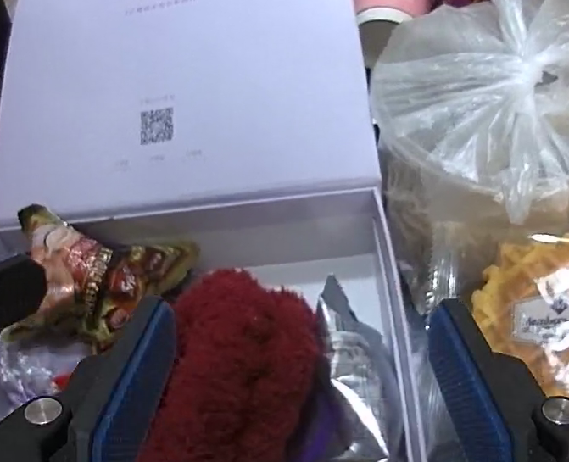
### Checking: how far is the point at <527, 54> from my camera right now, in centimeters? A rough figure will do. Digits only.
22

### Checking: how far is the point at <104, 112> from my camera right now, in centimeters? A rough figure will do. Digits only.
27

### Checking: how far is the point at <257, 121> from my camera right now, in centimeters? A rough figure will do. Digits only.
26

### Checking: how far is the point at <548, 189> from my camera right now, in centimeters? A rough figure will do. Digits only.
19

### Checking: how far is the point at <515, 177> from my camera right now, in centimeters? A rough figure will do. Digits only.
20

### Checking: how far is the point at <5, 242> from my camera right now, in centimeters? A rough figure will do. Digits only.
28

